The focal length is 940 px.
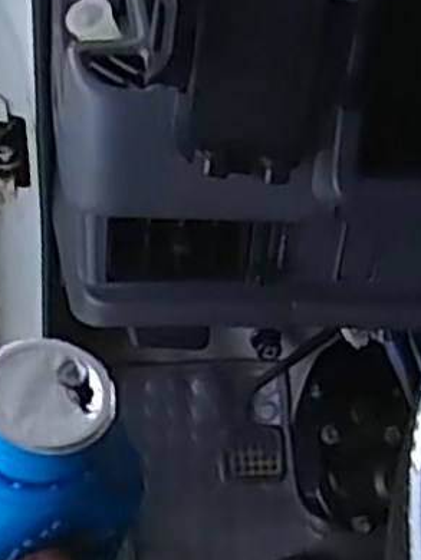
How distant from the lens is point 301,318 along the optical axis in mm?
555

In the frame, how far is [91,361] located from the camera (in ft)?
0.783

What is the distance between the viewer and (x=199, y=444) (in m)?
1.072

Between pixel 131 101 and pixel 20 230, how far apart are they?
39.7 centimetres

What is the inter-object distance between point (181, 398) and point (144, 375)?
0.179 feet

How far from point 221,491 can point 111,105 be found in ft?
2.268

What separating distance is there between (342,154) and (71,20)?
180 mm

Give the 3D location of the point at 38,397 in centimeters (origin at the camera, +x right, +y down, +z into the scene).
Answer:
(-4.2, 2.9, 22.6)

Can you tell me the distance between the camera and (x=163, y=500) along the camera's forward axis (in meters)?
1.056

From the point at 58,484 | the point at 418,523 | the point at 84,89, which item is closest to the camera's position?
the point at 58,484

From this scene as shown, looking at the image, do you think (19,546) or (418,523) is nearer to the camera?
(19,546)

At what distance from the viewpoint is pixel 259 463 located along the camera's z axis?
36.56 inches

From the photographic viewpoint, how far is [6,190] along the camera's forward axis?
31.51 inches

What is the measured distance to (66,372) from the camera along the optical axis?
23.5cm

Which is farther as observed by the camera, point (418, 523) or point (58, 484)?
point (418, 523)

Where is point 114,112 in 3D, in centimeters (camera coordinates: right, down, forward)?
(-4.6, -8.0, 44.7)

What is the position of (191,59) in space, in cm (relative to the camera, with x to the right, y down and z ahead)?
(-0.8, -9.5, 40.9)

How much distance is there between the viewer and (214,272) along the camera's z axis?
55.0 centimetres

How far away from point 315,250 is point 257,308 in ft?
0.157

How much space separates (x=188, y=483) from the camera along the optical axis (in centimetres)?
105.6

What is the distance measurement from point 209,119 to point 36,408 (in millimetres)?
222

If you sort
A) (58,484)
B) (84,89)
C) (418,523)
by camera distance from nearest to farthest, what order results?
(58,484), (418,523), (84,89)
